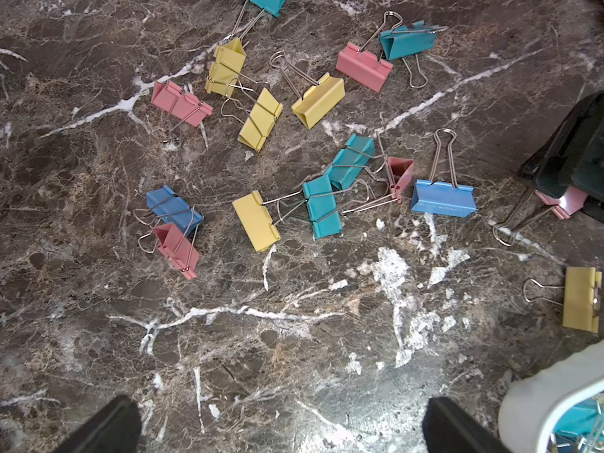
For a vector drawn from the yellow clip at (x=255, y=219) to the blue binder clip at (x=439, y=198) in image coordinates, does its horizontal component point left or right? Right.
If the items were listed from top to bottom as they appear in the image, would the pink clip at (x=358, y=63) come before the blue binder clip at (x=439, y=198)? Yes.
Suppose the camera faces due south. Is the yellow clip at (x=255, y=219) on the east or west side of the blue binder clip at (x=439, y=198)? East.
